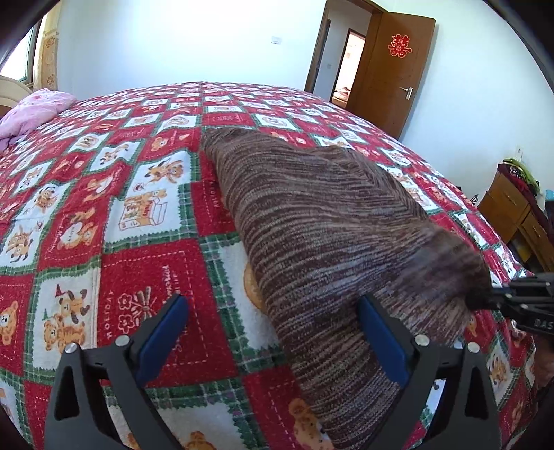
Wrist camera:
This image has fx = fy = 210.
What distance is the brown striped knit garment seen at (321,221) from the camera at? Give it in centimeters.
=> Depth: 13.0cm.
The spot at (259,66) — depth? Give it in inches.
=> 63.2in or so.
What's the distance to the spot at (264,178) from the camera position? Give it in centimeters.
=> I'd say 14.9cm.
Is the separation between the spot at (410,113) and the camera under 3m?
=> yes
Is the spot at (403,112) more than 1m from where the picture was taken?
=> yes
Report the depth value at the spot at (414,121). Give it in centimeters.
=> About 160.3cm.
